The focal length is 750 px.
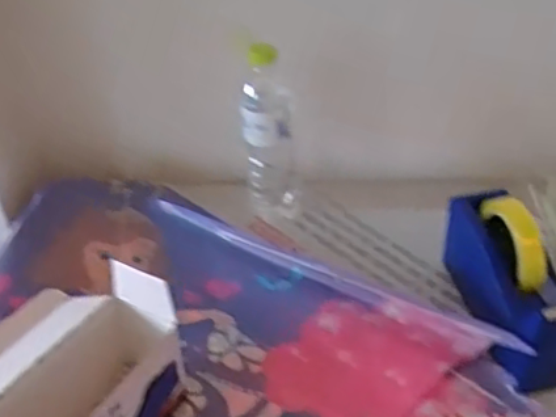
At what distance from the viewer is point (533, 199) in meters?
0.949

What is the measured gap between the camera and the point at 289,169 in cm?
94.4

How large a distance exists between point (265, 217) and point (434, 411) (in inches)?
13.72

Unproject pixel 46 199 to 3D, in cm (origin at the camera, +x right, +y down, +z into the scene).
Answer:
(-28.9, -1.1, 92.8)

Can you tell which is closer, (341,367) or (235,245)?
(341,367)

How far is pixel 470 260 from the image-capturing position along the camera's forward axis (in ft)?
2.562

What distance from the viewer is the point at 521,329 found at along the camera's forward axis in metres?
0.667

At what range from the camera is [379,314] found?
0.802m

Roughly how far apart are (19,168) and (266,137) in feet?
1.129

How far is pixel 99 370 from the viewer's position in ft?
2.321

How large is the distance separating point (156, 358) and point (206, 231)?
0.248 metres

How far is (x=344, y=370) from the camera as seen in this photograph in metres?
0.744

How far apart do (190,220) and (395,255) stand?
0.247 metres

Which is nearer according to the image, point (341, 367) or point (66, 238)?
point (341, 367)

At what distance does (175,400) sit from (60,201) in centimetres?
33.4

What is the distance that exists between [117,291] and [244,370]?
16.1 centimetres

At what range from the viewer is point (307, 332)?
0.791m

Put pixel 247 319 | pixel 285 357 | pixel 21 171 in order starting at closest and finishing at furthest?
pixel 285 357, pixel 247 319, pixel 21 171

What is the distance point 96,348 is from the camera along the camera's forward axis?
69.9cm

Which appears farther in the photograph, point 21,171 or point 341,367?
point 21,171

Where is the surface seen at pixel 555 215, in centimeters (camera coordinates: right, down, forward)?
(34.0, 0.9, 92.2)

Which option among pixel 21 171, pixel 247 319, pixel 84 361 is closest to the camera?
pixel 84 361

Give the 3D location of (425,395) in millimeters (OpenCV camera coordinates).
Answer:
(140, 177, 711)
